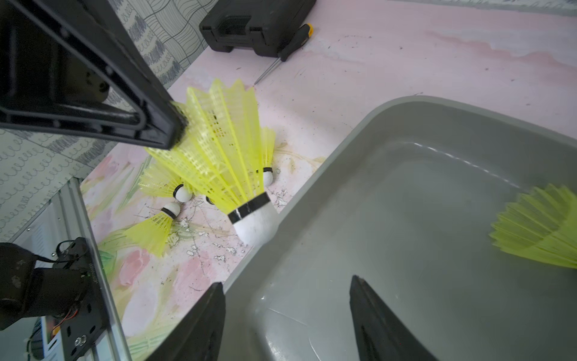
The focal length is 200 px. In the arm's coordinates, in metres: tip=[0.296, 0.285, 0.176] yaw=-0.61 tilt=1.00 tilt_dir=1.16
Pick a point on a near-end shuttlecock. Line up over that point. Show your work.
Near-end shuttlecock: at (159, 182)
Where the gripper would land: (327, 295)
Error right in the image ≈ -0.263 m
Error up in the image ≈ 0.153 m
Image right, in the arm's axes = (cos(yaw), sin(yaw)) = (cos(-0.61), sin(-0.61)) = (0.820, -0.573)
Image up, in the arm's axes = (-sin(yaw), cos(yaw)) = (0.573, 0.820)
Move = error right × image right + error up × image up = -0.263 × (0.820, -0.573) + 0.153 × (0.573, 0.820) = (-0.128, 0.276) m
New position = tip + move = (0.296, 0.285) + (-0.128, 0.276) = (0.168, 0.561) m
Length of the move = √((-0.128)² + 0.276²) = 0.304 m
Lined up to begin with (within 0.02 m)? 0.304 ≥ 0.02, so no
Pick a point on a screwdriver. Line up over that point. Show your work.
Screwdriver: at (303, 33)
Where the gripper would land: (327, 295)
Error right in the image ≈ -0.006 m
Error up in the image ≈ 0.431 m
Image right, in the arm's axes = (cos(yaw), sin(yaw)) = (cos(-0.61), sin(-0.61)) = (0.820, -0.573)
Image up, in the arm's axes = (-sin(yaw), cos(yaw)) = (0.573, 0.820)
Move = error right × image right + error up × image up = -0.006 × (0.820, -0.573) + 0.431 × (0.573, 0.820) = (0.242, 0.357) m
New position = tip + move = (0.296, 0.285) + (0.242, 0.357) = (0.538, 0.642) m
Length of the move = √(0.242² + 0.357²) = 0.431 m
Lined up to begin with (within 0.02 m)? 0.431 ≥ 0.02, so no
